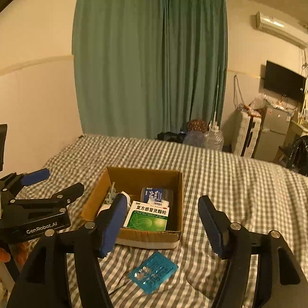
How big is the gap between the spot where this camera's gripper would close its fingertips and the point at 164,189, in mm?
299

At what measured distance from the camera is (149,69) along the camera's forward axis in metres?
1.546

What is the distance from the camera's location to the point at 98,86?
3.076ft

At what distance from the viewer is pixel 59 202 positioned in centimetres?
12.5

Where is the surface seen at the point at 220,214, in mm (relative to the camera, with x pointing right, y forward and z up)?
(46, 88, -42)

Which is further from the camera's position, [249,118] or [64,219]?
[249,118]

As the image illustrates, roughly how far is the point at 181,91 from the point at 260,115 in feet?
3.977

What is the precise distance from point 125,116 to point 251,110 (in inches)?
59.70

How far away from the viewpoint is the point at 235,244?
5.9cm

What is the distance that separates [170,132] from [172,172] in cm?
208.3

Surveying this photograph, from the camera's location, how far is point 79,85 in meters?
0.741

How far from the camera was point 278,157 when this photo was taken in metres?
1.222

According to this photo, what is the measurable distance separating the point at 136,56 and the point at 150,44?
0.439 meters

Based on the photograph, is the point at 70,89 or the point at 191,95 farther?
the point at 191,95

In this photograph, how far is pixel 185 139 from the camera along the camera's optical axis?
1865 millimetres

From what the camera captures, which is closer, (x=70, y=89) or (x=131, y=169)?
(x=131, y=169)

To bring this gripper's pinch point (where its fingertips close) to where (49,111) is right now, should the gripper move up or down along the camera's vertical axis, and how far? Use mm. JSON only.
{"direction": "up", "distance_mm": 255}

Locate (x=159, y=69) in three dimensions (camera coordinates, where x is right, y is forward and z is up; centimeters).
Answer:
(6.0, 185.4, 122.5)

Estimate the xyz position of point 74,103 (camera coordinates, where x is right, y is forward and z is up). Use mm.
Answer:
(-461, 713, 291)

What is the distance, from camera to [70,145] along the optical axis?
685 mm

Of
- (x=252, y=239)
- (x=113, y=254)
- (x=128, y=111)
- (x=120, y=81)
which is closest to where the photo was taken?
(x=252, y=239)

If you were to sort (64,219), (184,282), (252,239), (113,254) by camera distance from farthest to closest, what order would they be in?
(113,254) → (184,282) → (64,219) → (252,239)

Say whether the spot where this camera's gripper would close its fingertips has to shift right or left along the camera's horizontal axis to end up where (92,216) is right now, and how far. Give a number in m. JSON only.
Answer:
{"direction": "left", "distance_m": 0.158}

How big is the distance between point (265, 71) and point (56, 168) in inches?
96.81

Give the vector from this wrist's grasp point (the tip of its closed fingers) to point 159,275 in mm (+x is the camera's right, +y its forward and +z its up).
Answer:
(-2, 104, -219)

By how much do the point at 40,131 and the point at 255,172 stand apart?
0.941 meters

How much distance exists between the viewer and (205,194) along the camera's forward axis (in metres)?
0.433
